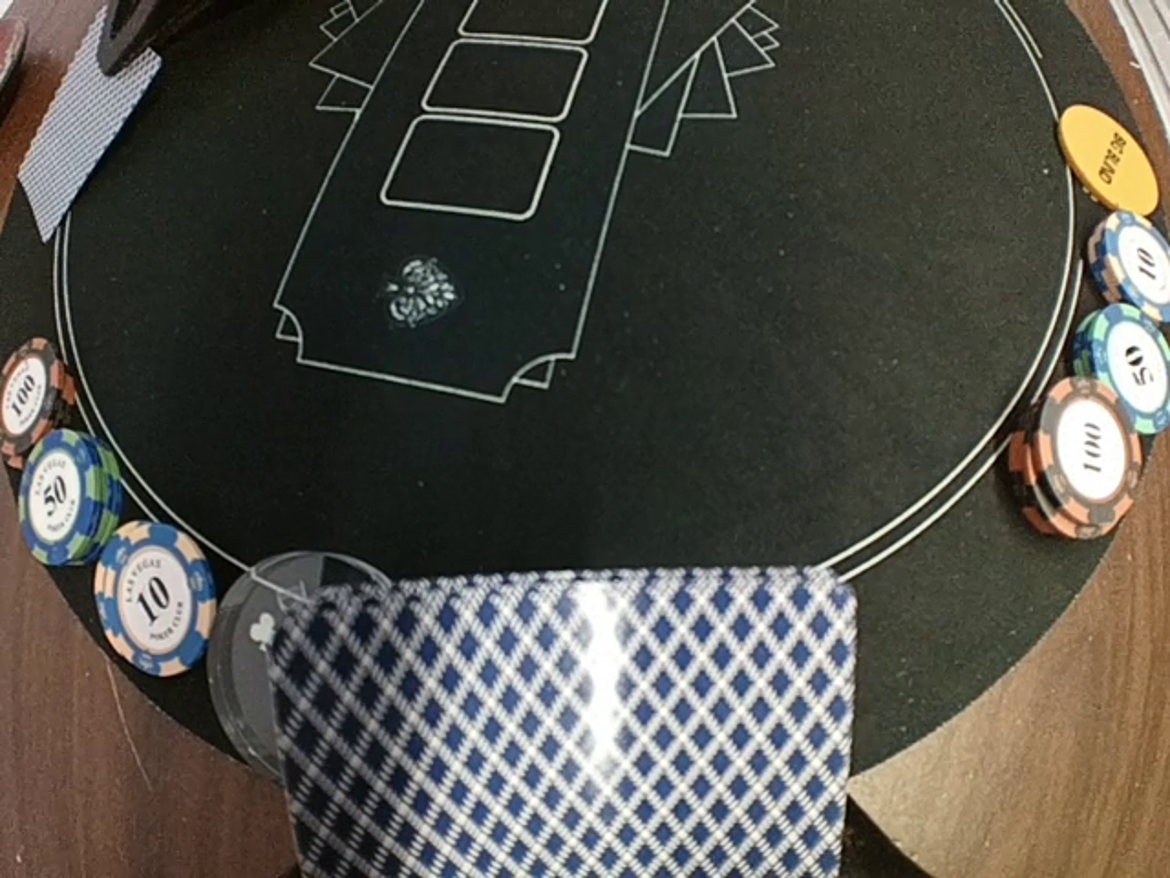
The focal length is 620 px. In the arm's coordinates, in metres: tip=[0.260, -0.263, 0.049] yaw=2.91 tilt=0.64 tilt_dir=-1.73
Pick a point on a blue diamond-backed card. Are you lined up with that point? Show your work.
Blue diamond-backed card: at (635, 723)
Going straight down, the gripper lands at: (607, 776)
Offset right in the image ≈ 0.004 m
Offset up in the image ≈ 0.018 m
Image right, in the arm's axes = (cos(yaw), sin(yaw)) = (cos(2.91), sin(2.91)) = (-0.973, 0.230)
Image up, in the arm's axes = (-sin(yaw), cos(yaw)) = (-0.230, -0.973)
Move = offset right * image right + offset up * image up = 0.004 * (-0.973, 0.230) + 0.018 * (-0.230, -0.973) = (-0.008, -0.017) m
Goal = tip + move = (0.260, -0.263) + (-0.008, -0.017) = (0.252, -0.280) m
Length of the move = sqrt((-0.008)^2 + (-0.017)^2) = 0.019 m
Lined up (within 0.02 m)? 0.019 < 0.02, so yes
